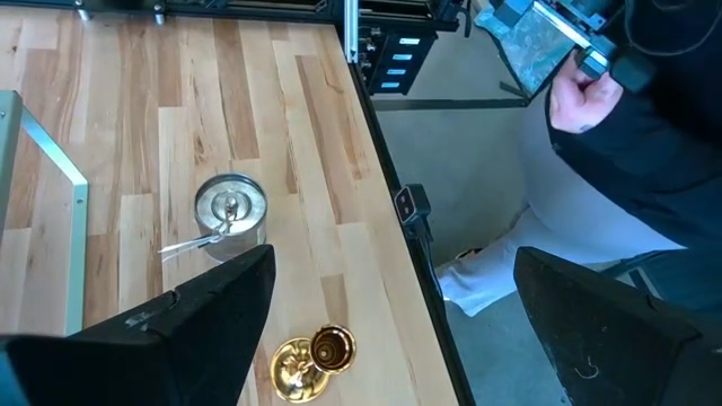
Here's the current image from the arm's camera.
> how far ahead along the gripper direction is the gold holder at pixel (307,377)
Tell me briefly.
Looks like 223 millimetres.
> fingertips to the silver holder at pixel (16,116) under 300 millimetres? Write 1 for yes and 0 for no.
0
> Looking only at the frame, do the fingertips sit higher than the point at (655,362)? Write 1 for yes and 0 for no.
1.
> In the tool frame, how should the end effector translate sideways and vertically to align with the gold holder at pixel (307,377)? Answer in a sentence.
The in-plane displacement from the gripper axis to the gold holder at pixel (307,377) amounts to 74 millimetres to the left and 265 millimetres down.
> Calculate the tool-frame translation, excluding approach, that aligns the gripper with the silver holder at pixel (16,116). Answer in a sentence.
The gripper should go 318 millimetres to the left and 20 millimetres up.
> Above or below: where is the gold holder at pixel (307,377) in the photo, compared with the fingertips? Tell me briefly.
In the photo, the gold holder at pixel (307,377) is below the fingertips.
